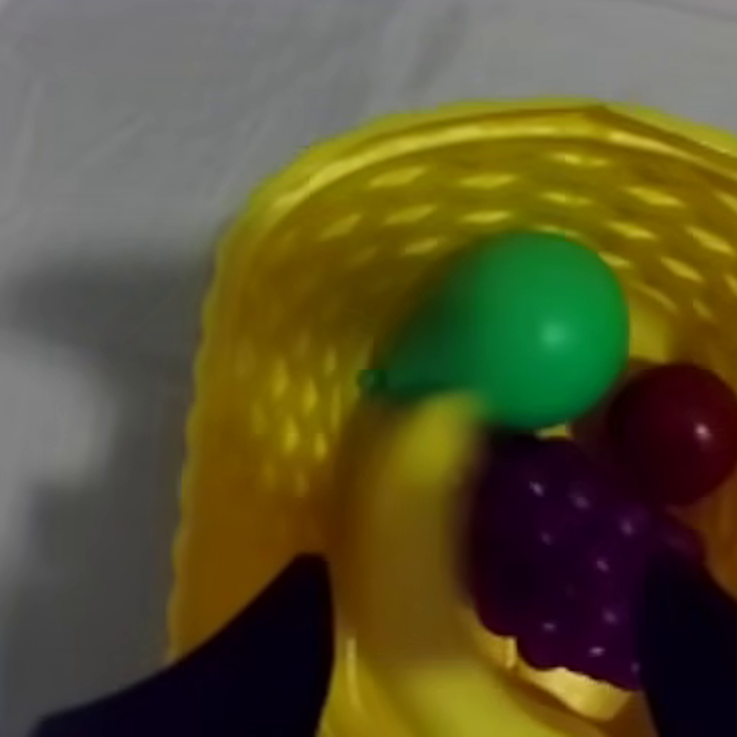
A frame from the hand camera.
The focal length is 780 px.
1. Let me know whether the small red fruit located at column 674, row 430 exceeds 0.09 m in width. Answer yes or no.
No.
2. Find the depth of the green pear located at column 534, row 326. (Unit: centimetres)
Roughly 25.6 cm.
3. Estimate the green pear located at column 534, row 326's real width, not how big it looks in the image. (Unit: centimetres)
Roughly 7.5 cm.
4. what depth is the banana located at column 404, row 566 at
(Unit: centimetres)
Roughly 25.2 cm.
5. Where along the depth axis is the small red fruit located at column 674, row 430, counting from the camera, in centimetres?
Roughly 26.8 cm.
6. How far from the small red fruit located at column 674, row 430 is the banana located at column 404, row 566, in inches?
Roughly 4.1 in.
